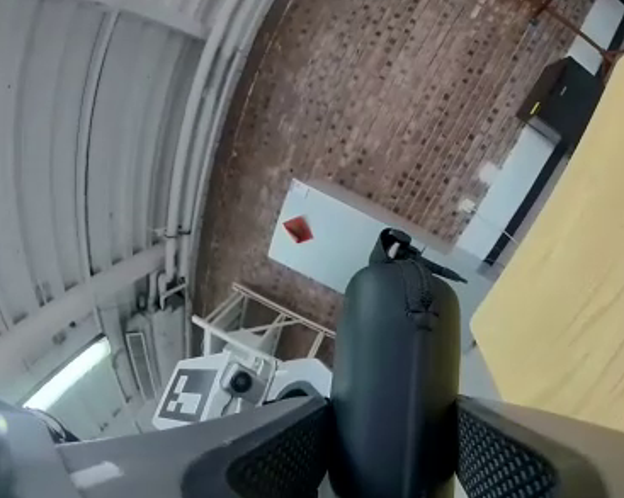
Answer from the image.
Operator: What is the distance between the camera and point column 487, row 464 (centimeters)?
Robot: ~5.5 centimeters
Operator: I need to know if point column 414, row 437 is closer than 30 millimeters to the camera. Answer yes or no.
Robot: no
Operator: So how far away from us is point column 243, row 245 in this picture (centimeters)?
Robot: ~250.2 centimeters
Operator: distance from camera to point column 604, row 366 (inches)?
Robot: ~4.3 inches
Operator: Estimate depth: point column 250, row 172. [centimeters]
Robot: ~222.8 centimeters
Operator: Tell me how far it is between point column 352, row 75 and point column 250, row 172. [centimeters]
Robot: ~111.3 centimeters
